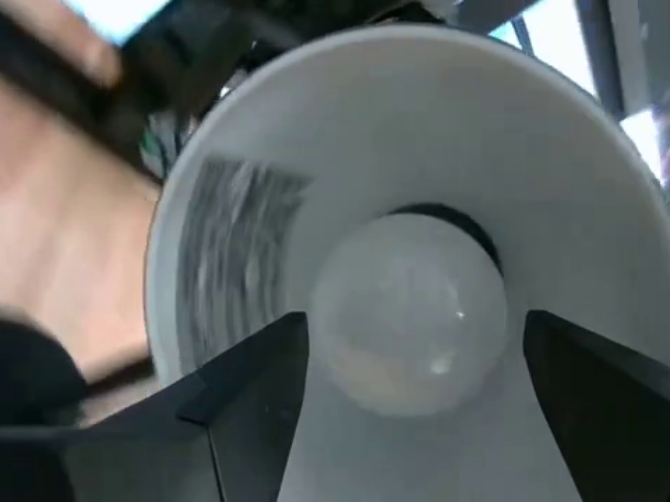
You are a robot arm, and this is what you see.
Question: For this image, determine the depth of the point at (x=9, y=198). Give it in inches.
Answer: 14.8 in

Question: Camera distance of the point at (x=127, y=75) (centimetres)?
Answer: 45.4 cm

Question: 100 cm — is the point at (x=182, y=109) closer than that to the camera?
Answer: Yes

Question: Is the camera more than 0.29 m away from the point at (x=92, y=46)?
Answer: Yes

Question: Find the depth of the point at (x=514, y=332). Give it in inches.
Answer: 5.4 in

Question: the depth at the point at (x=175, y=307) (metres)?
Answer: 0.111 m

